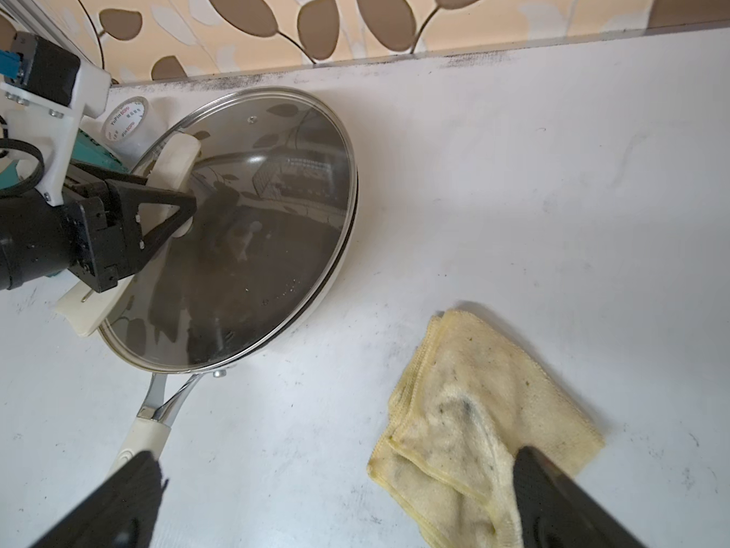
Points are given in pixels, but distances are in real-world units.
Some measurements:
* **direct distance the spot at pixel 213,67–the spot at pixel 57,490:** 0.59 metres.
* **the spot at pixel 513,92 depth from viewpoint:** 0.45 metres.
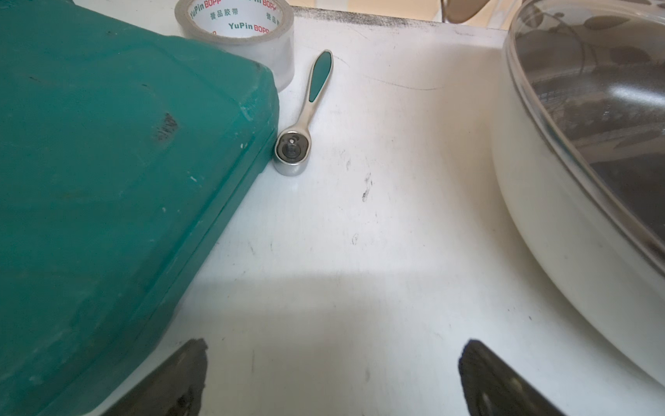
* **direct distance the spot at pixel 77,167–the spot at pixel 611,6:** 0.35 metres.
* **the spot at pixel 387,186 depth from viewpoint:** 0.20 metres.
